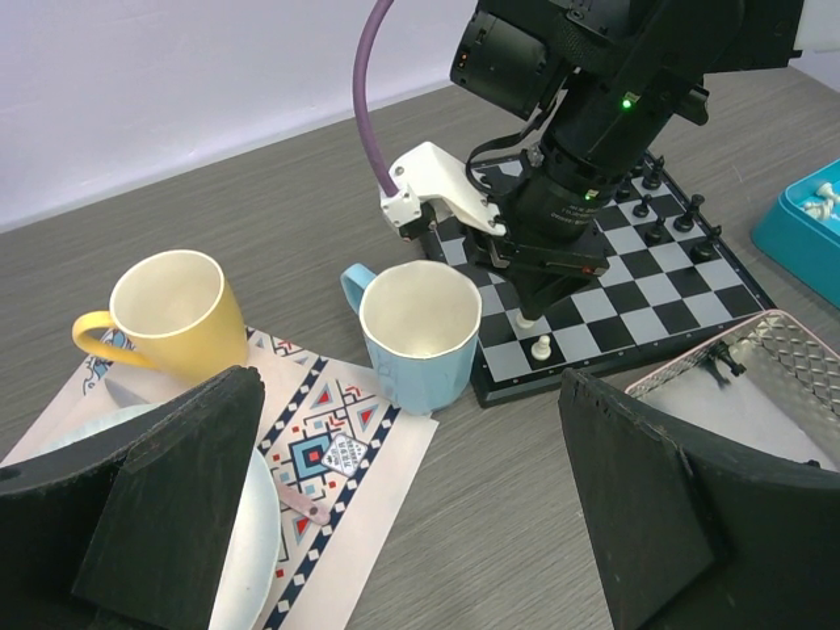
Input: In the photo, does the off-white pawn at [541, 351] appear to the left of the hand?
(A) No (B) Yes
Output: (A)
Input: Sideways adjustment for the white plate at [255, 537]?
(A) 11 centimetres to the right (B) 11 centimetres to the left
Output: (B)
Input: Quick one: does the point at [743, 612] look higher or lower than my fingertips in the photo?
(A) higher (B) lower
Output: (B)
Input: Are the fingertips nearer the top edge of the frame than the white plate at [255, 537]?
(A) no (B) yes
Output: (B)
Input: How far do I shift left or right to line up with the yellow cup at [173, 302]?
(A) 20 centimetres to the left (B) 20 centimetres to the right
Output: (A)
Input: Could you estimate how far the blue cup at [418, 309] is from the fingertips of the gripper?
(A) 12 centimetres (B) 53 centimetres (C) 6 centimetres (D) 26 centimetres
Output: (D)
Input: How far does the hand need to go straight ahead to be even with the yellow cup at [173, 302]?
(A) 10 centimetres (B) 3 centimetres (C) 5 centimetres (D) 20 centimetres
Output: (D)
